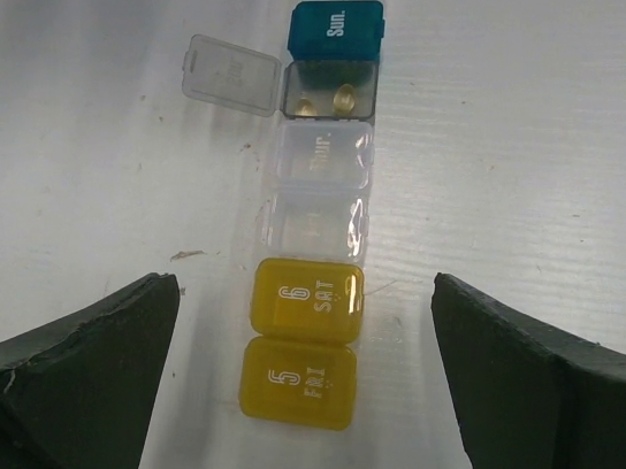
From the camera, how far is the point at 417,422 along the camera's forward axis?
17.3 centimetres

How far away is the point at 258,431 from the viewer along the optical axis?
180mm

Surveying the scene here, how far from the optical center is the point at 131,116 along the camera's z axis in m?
0.222

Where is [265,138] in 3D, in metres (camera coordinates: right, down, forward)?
(-0.022, -0.045, 0.210)

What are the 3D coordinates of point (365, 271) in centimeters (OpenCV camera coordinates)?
(2.2, 1.6, 18.9)

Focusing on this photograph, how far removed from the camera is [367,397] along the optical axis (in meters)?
0.178

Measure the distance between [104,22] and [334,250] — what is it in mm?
184

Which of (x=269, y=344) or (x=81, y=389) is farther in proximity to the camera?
(x=269, y=344)

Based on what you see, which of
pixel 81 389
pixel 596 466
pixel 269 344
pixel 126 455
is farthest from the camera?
pixel 269 344

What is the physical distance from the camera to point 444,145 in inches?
7.76

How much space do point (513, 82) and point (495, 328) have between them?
0.142 metres

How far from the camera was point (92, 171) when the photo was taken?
0.218 meters

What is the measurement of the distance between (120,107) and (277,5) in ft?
0.312

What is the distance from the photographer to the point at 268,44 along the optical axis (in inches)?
8.70

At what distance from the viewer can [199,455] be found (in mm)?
181

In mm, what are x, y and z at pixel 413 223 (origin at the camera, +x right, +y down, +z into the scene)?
(42, -5, 191)

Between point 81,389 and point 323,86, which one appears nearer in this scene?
point 81,389

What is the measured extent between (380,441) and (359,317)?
0.052 metres

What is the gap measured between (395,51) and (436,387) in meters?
0.150

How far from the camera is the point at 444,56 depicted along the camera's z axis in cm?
20.7

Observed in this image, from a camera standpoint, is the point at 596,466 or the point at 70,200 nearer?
the point at 596,466

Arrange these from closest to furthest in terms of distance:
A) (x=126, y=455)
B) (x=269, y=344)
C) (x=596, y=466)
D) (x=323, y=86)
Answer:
1. (x=596, y=466)
2. (x=126, y=455)
3. (x=269, y=344)
4. (x=323, y=86)

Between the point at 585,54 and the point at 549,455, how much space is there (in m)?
0.186
